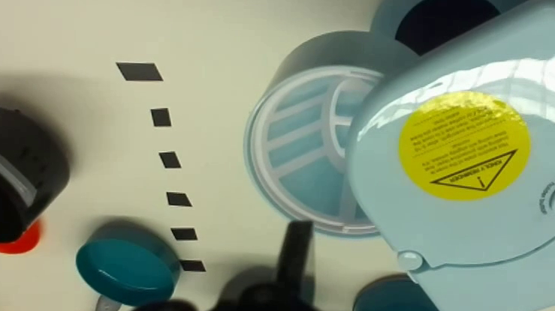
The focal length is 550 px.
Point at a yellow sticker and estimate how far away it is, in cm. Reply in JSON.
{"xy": [466, 140], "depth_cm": 27.2}
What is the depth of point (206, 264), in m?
0.637
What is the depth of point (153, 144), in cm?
54.8
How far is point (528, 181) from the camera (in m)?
0.280
